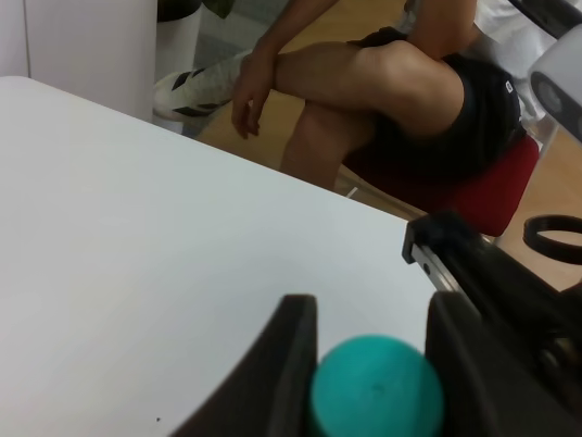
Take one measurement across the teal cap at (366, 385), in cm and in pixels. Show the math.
Physical size: about 2.0 cm
Edges: (312, 385), (440, 385)
Size in the image = 440 - 312 = 128 px
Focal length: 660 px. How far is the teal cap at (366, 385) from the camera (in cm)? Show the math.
Distance from the camera = focal length * physical size / size in the image = 660 * 2.0 / 128 = 10.3 cm
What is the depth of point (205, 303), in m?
0.511
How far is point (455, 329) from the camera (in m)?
0.104
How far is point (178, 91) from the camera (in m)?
1.262
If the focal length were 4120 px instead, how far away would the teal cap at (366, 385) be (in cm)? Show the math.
Distance from the camera = focal length * physical size / size in the image = 4120 * 2.0 / 128 = 64.4 cm
